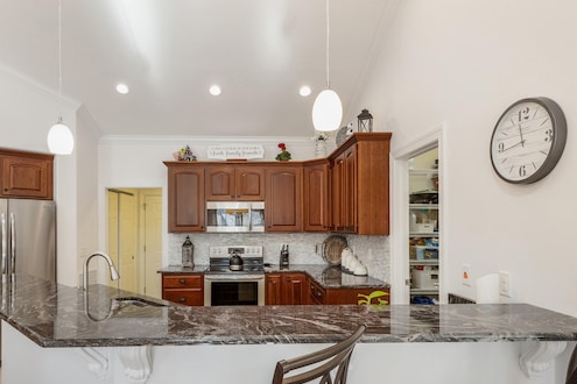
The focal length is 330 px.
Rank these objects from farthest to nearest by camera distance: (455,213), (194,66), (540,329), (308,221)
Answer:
(308,221) → (194,66) → (455,213) → (540,329)

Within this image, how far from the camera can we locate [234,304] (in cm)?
402

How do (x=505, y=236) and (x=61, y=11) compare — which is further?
(x=61, y=11)

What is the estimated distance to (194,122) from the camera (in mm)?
4450

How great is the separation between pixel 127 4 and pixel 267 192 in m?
2.59

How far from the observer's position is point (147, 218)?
5.54 m

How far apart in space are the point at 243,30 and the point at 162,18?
2.48ft

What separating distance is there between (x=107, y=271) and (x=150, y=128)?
2.16m

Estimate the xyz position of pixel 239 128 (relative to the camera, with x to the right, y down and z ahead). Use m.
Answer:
(-0.71, -0.88, 4.62)

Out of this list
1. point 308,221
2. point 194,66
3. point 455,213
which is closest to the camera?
point 455,213

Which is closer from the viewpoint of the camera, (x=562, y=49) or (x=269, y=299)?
(x=562, y=49)

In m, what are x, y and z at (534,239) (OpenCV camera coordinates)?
(1.16, 0.23, 1.68)

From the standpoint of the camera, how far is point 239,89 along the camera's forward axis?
13.0ft

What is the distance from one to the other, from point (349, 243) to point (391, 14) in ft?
8.63

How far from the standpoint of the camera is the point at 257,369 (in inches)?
52.2

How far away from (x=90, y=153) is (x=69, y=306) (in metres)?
3.49

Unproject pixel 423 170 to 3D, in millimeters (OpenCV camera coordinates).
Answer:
(1499, -230, 3890)

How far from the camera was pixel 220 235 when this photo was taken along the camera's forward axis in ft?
15.3

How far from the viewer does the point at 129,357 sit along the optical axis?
3.71ft

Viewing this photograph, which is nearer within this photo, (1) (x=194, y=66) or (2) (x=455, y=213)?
(2) (x=455, y=213)

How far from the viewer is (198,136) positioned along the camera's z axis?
15.5ft

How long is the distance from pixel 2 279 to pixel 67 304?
1.02 m

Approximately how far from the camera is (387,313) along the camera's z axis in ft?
4.66
